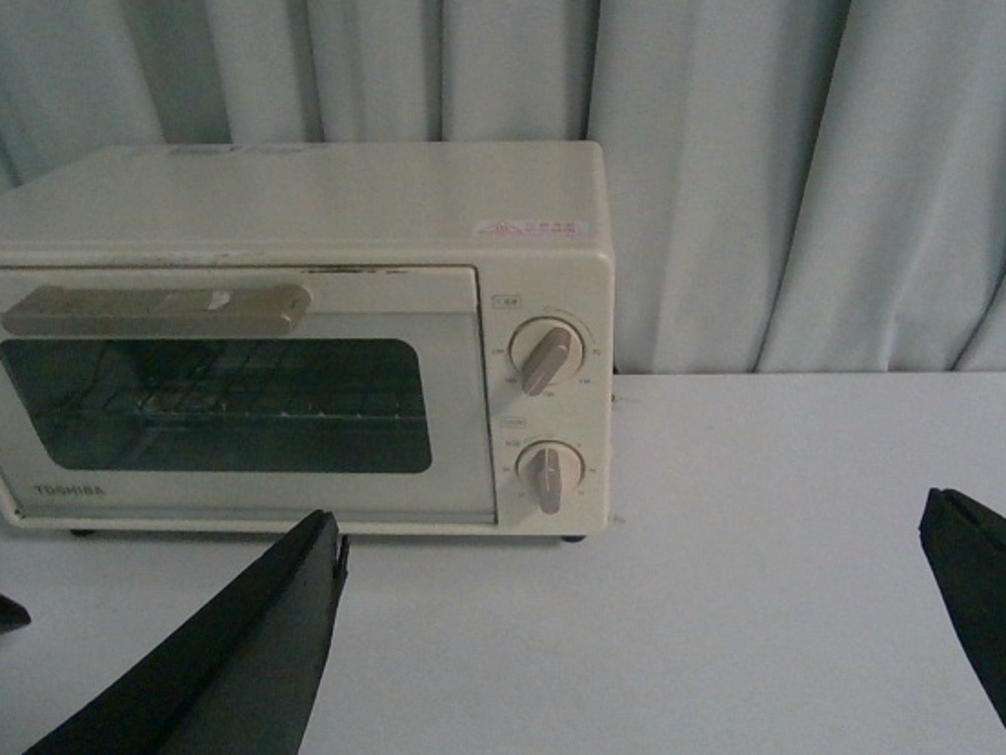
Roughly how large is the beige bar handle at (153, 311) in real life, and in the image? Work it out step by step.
True size ≈ 13.5 cm
Edge pixels: (6, 313), (304, 310)
Size in pixels = sqrt((304 - 6)^2 + (313 - 310)^2) = 298 px
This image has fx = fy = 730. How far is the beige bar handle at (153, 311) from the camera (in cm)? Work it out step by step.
Distance = focal length * true size / size in pixels = 730 * 13.5 / 298 = 33.1 cm
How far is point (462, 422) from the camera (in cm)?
38.2
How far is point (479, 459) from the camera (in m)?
0.395
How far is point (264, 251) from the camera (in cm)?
33.4
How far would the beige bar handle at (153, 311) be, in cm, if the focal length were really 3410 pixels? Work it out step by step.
Distance = focal length * true size / size in pixels = 3410 * 13.5 / 298 = 154.5 cm
